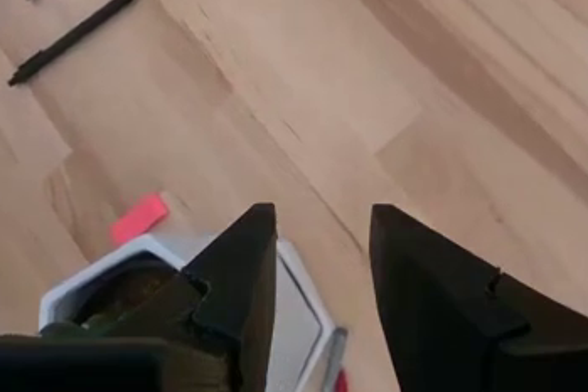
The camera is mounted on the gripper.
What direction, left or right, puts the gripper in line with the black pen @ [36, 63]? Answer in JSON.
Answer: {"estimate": "left"}
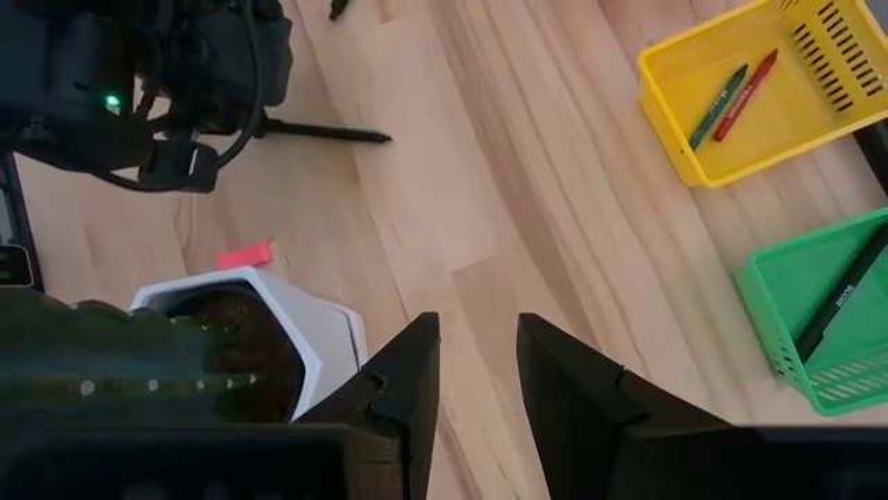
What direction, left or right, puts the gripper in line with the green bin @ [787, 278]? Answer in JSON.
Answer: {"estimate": "right"}
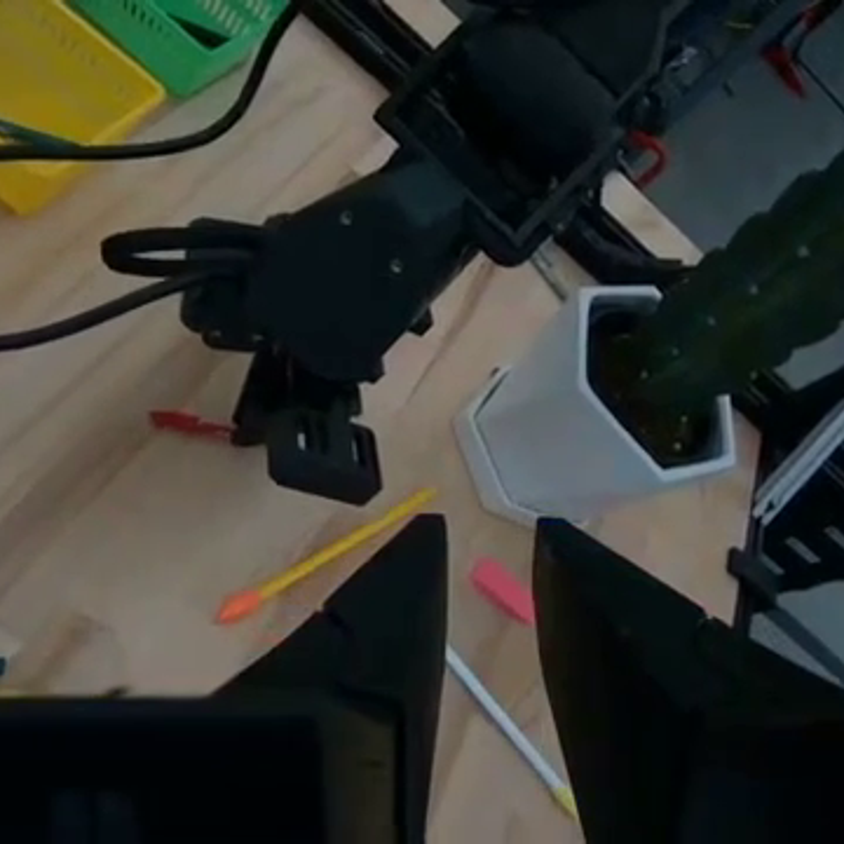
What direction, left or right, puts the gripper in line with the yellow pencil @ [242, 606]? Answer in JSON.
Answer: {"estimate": "left"}
